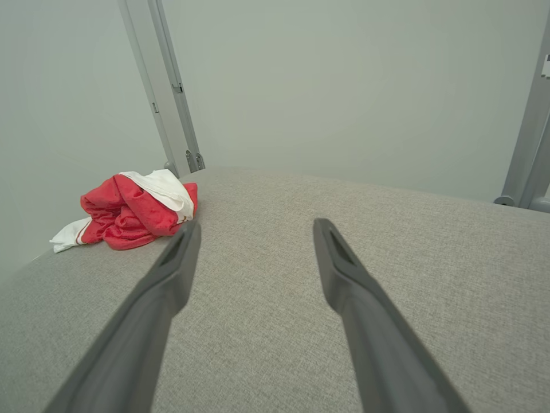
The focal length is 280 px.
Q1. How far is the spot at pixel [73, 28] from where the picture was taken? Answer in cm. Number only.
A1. 65.7

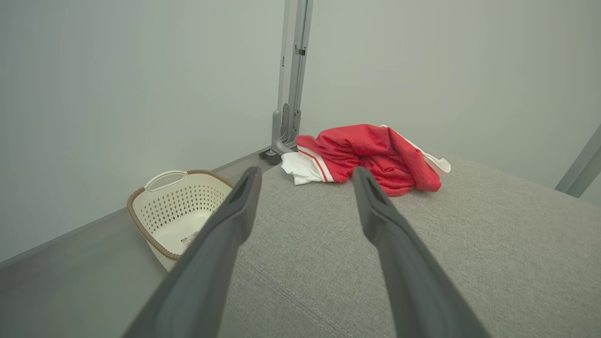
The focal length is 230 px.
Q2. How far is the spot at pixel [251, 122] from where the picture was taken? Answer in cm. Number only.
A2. 81.1

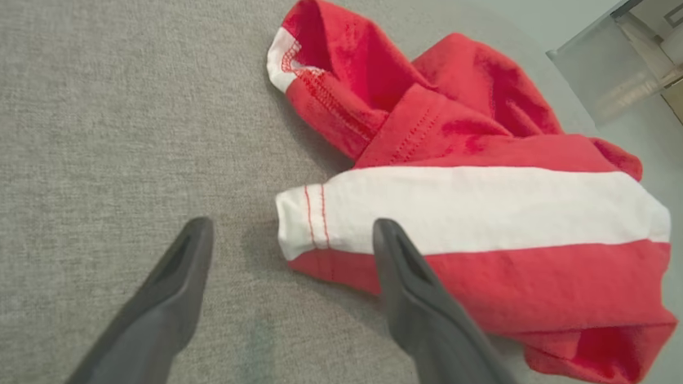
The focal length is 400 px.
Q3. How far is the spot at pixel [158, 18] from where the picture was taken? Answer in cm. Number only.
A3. 18.5

